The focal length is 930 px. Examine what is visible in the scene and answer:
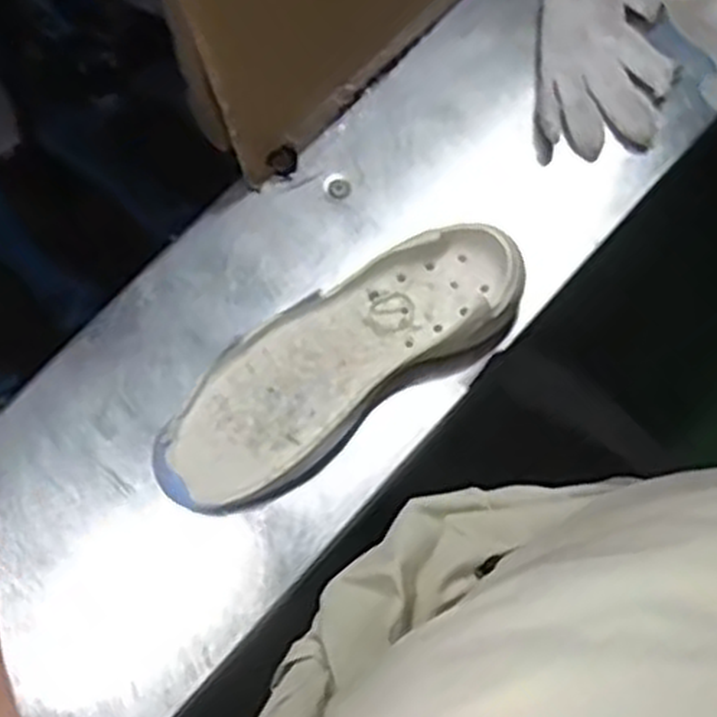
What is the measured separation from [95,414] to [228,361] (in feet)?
0.334

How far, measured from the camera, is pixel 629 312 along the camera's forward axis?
512 millimetres

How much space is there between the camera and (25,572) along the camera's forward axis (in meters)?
0.626

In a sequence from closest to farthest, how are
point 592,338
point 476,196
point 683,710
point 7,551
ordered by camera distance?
point 683,710 → point 592,338 → point 7,551 → point 476,196

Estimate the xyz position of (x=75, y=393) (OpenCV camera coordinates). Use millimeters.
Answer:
(-202, 25, 663)

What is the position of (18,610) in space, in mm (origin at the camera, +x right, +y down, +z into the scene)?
(-227, 169, 619)

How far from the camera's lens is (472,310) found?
25.06 inches

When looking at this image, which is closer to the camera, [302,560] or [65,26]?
[302,560]

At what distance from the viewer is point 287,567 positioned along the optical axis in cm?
63.1

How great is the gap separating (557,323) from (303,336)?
19.4 centimetres

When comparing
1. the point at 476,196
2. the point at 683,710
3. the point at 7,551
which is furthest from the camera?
the point at 476,196

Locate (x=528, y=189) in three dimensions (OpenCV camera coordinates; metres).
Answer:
(0.131, -0.130, 0.724)

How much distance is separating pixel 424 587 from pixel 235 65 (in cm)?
35.2

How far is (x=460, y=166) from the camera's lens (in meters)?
0.717

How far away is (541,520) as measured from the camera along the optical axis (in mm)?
475

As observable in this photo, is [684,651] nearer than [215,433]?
Yes

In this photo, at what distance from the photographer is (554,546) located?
34.1cm

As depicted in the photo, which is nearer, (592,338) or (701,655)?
(701,655)

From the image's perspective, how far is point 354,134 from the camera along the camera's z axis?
723 millimetres

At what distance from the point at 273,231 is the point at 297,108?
91 mm

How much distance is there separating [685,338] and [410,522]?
0.577 feet

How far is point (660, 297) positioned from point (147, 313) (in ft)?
1.184

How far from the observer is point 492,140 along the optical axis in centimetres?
72.6
